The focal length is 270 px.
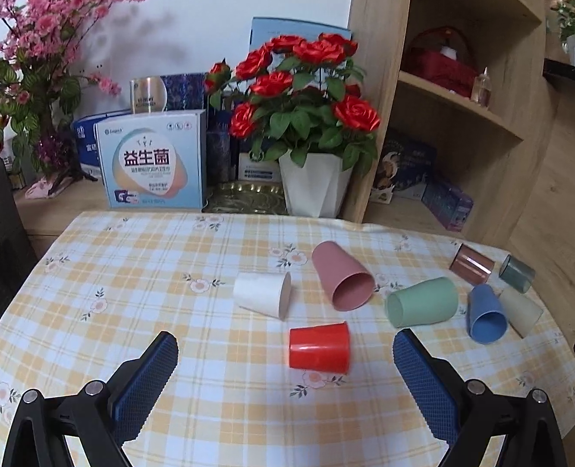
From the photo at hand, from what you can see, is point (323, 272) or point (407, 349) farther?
point (323, 272)

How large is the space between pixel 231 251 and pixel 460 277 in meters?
0.485

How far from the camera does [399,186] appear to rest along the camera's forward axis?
32.68 inches

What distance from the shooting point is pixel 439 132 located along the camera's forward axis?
786mm

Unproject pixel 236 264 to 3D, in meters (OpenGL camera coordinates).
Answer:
(-0.086, -0.052, -0.440)

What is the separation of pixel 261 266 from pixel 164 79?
53.4 cm

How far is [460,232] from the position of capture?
71.7 cm

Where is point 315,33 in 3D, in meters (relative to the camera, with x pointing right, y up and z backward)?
(0.078, 0.546, -0.569)

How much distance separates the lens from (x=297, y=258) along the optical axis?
47.5cm

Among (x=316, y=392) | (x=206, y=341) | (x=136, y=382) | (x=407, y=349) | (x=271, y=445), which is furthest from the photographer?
(x=206, y=341)

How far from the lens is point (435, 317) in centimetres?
34.5

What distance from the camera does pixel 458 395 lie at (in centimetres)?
5.9

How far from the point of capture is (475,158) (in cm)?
65.1

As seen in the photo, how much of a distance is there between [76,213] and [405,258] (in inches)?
33.25

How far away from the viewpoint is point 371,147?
45.1 centimetres

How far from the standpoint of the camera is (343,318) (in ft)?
1.214

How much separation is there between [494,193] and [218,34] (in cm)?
92.5

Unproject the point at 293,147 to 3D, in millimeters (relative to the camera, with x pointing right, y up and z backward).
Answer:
(13, 165, -493)

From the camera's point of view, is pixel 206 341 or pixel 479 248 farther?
pixel 479 248

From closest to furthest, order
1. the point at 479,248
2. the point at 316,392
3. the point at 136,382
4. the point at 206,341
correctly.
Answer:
1. the point at 136,382
2. the point at 316,392
3. the point at 206,341
4. the point at 479,248

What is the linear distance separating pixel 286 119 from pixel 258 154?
114mm

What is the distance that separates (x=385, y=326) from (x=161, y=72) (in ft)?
2.980

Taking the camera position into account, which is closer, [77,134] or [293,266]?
[293,266]
